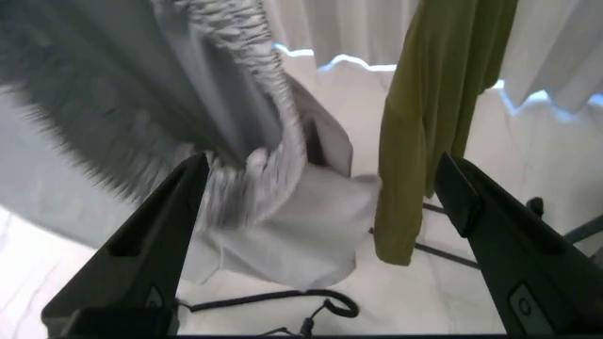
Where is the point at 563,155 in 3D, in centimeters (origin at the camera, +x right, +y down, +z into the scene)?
(91.5, -4.8, 104.1)

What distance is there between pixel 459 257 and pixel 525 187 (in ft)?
1.108

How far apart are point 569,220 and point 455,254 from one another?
370mm

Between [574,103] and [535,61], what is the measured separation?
0.240 metres

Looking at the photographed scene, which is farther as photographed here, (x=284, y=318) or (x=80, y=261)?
(x=80, y=261)

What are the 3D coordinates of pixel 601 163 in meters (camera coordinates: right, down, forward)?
(1.016, -0.022, 1.012)

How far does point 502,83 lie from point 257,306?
1233mm

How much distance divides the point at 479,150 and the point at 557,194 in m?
0.270

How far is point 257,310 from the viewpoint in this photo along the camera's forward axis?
99.9cm

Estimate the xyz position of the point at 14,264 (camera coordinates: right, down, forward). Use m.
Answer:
(-1.215, 0.401, 1.269)

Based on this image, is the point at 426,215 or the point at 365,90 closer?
the point at 426,215

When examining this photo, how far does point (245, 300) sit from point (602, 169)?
127.3 centimetres

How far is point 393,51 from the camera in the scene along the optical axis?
127.9 centimetres

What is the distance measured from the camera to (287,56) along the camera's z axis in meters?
1.539

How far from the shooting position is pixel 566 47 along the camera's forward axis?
954 millimetres

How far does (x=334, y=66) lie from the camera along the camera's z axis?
4.740ft

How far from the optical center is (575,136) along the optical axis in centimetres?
106.5

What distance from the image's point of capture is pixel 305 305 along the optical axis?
3.207 feet

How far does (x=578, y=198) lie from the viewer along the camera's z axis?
970mm

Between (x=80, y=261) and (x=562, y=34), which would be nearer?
(x=562, y=34)

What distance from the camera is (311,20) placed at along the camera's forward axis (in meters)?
1.257
